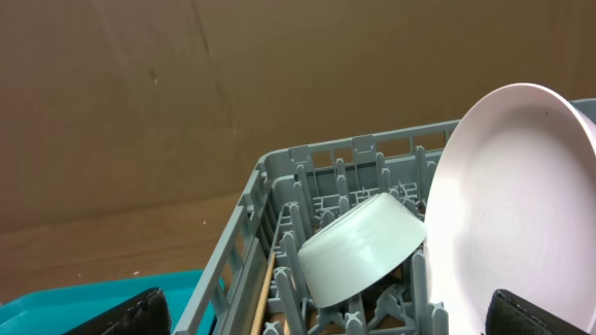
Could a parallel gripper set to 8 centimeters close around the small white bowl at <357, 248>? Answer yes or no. Yes
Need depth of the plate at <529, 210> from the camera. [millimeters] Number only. 210
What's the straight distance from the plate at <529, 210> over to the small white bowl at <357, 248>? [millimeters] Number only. 114
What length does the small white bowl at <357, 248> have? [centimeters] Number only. 9.8
